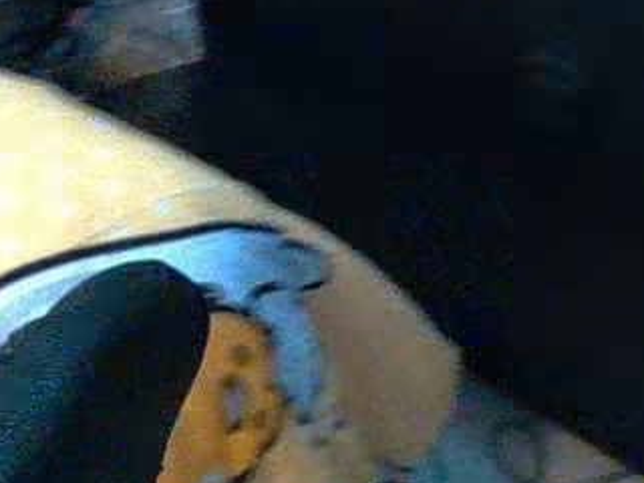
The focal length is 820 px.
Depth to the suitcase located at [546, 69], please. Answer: About 66.9 cm
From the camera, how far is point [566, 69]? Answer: About 65.5 cm
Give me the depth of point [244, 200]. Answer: About 46.9 cm
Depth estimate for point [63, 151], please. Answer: About 44.4 cm
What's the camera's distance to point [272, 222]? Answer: About 47.7 cm
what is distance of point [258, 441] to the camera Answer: About 44.6 cm
